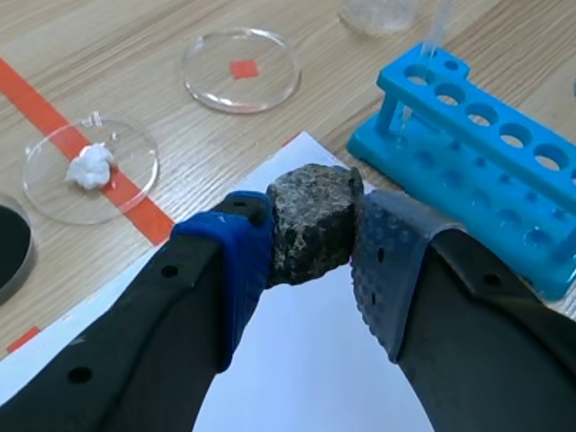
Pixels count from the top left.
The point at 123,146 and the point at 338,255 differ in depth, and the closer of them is the point at 338,255.
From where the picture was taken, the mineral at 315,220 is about fourteen centimetres away.
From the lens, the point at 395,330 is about thirteen centimetres away.
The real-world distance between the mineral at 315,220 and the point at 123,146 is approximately twenty-seven centimetres.
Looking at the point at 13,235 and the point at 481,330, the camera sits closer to the point at 481,330.
